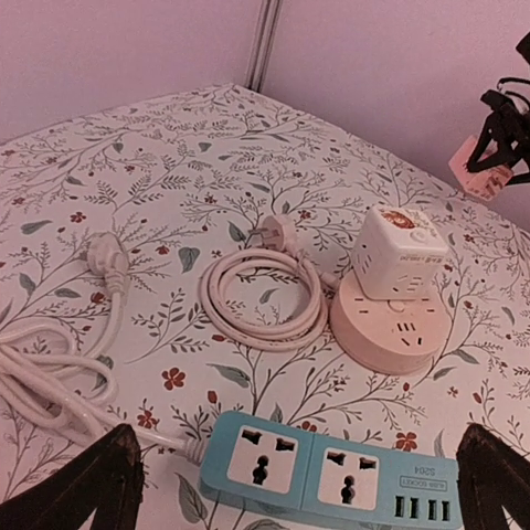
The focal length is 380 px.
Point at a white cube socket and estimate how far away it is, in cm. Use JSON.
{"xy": [401, 248], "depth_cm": 26.5}
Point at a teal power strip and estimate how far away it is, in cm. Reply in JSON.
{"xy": [277, 469], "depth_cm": 18.0}
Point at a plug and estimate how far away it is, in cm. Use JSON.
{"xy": [106, 256], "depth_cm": 26.5}
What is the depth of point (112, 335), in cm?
23.9
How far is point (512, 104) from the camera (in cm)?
41.9
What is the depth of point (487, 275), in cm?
42.7
